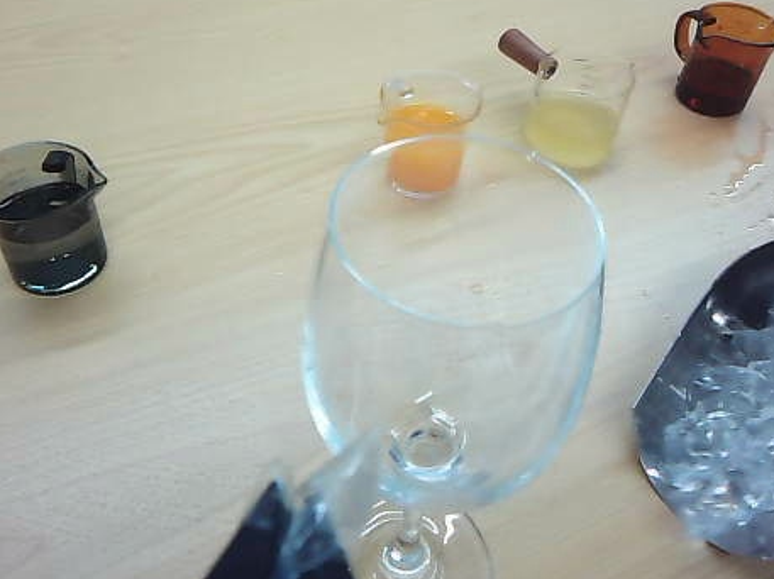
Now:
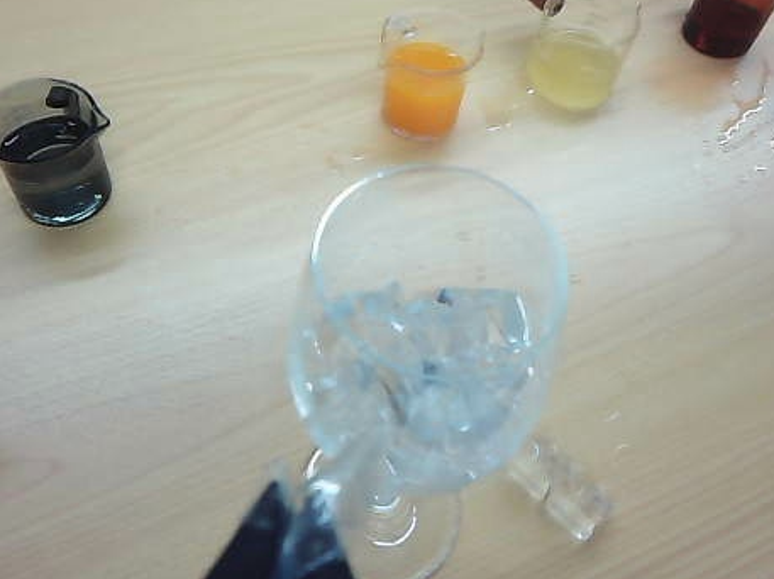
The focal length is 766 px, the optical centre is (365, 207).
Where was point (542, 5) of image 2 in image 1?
[536, 69]
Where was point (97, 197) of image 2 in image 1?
[92, 265]
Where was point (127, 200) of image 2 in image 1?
[124, 267]
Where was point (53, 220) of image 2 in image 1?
[45, 289]
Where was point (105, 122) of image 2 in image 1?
[102, 181]
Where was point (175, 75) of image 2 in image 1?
[173, 147]
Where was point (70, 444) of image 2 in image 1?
[56, 521]
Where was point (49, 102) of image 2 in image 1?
[46, 167]
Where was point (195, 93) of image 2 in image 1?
[193, 164]
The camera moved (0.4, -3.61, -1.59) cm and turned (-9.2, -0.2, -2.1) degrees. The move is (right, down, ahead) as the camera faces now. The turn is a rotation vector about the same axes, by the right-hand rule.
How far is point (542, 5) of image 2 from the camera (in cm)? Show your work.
In image 1: (536, 69)
Lens distortion: small
Corrected for the turn = (536, 69) rotated by (9.2, 0.2, 2.1) degrees = (554, -56)
Disparity in y = -56 - 5 = -61 px
Pixels from centre = -56 - 207 = -263 px
Depth = (focal length * move down - pixels from centre * move ahead) / disparity = (766 * (-3.61) - (-263) * (-1.59)) / (-61) = (-2765.26 - 418.17) / (-61) = -3183.43 / (-61) = 52.2 cm
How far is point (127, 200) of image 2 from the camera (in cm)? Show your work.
In image 1: (124, 267)
Lens distortion: small
Corrected for the turn = (124, 267) rotated by (9.2, 0.2, 2.1) degrees = (127, 135)
Disparity in y = 135 - 200 = -65 px
Pixels from centre = 135 - 207 = -72 px
Depth = (focal length * move down - pixels from centre * move ahead) / disparity = (766 * (-3.61) - (-72) * (-1.59)) / (-65) = (-2765.26 - 114.48) / (-65) = -2879.74 / (-65) = 44.3 cm
